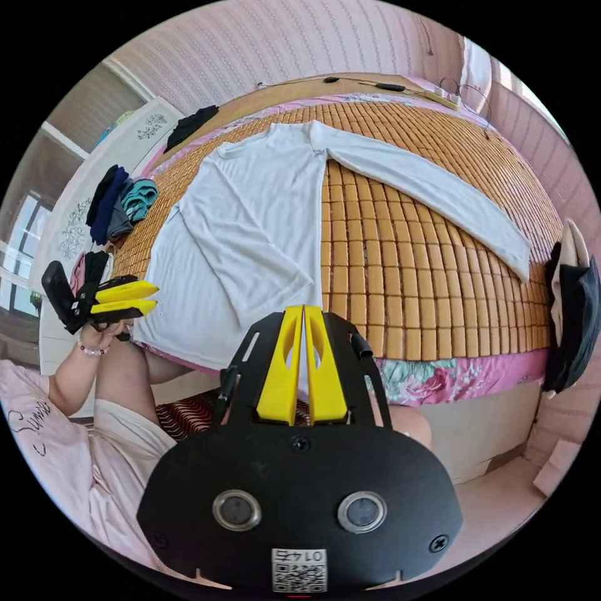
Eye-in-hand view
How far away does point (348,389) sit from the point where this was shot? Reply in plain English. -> In camera coordinates, point (348,389) has a depth of 6.5 cm.
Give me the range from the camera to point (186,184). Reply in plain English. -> Point (186,184) has a depth from the camera of 44.7 cm.
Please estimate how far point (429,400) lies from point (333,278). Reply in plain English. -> Point (429,400) and point (333,278) sit about 24.0 cm from each other.
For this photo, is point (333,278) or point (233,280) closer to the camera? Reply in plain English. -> In this photo, of point (333,278) and point (233,280), the one closer to the camera is point (333,278).
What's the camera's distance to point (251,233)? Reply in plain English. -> Point (251,233) sits 29.4 cm from the camera.
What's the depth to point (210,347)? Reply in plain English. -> Point (210,347) is at a depth of 27.3 cm.
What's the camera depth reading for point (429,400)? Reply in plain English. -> The range from the camera to point (429,400) is 20.0 cm.
